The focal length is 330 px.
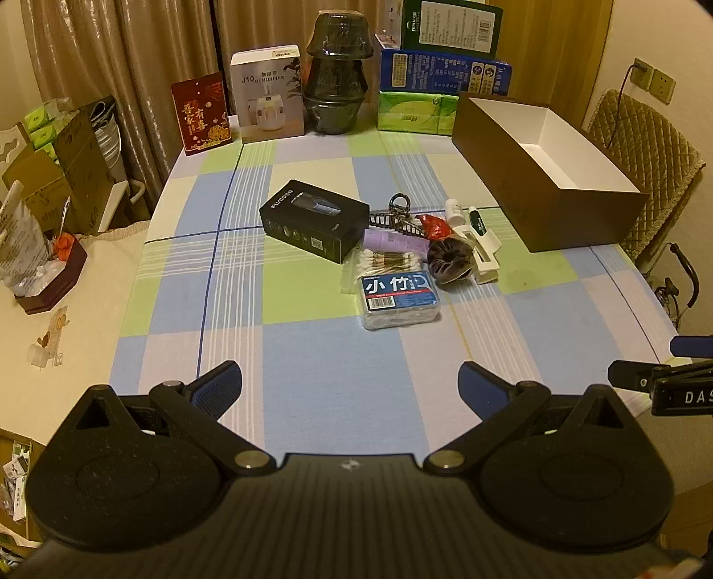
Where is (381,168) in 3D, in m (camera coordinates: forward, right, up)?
(0.562, 0.050, 0.208)

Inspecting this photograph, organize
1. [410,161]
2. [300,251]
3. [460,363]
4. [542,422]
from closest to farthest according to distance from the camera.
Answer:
1. [542,422]
2. [460,363]
3. [300,251]
4. [410,161]

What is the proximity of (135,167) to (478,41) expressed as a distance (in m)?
1.542

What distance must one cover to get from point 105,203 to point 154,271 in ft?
3.142

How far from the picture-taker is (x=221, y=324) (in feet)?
1.176

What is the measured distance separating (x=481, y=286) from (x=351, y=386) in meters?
0.209

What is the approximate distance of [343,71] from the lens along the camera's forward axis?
0.535 m

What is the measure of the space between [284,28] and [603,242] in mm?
1420

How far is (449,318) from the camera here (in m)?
0.377

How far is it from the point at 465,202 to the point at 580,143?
0.316m

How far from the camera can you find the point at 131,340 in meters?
0.335

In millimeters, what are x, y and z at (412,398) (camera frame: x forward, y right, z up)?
(319, 61, -114)

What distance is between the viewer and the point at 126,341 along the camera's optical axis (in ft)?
1.096

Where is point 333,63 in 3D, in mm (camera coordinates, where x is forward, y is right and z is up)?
(517, -36, 412)

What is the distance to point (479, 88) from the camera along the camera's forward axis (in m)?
0.572

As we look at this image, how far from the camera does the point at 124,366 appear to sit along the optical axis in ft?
1.030

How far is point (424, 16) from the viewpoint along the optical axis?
0.456m

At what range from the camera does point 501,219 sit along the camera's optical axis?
0.490 m

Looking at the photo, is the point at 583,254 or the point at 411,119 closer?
the point at 583,254

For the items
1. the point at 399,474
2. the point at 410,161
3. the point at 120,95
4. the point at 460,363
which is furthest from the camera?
the point at 120,95

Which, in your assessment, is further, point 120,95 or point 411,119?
point 120,95

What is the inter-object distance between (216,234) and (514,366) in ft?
1.413

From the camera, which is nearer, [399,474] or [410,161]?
[399,474]
